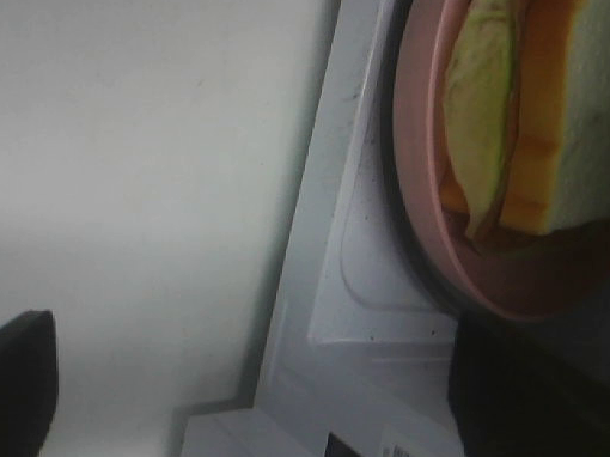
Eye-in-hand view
The dish at column 420, row 187 — how far ahead of the fingertips along the approach axis? (Unit: centimetres) Answer in JSON.
Answer:
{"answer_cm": 13.0}
What's the left-right and up-down distance between where the gripper is pointing and the sandwich at column 550, row 79? (Unit: centimetres) Answer in JSON. Positive means left and down.
Answer:
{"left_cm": -13.4, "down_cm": -2.7}
How much do the fingers need to go left or right to get in line with the dish at column 420, row 187? (Unit: centimetres) Answer in JSON. Count left as positive.
Answer:
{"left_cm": -7.0}
